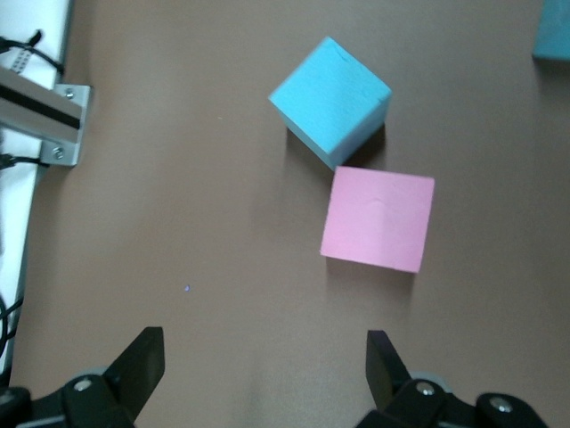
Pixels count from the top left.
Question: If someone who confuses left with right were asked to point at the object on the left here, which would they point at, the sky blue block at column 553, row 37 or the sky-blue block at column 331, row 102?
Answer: The sky blue block.

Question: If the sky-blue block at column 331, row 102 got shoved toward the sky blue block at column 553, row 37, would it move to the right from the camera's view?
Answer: Yes.

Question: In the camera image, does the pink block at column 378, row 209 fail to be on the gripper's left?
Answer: Yes.

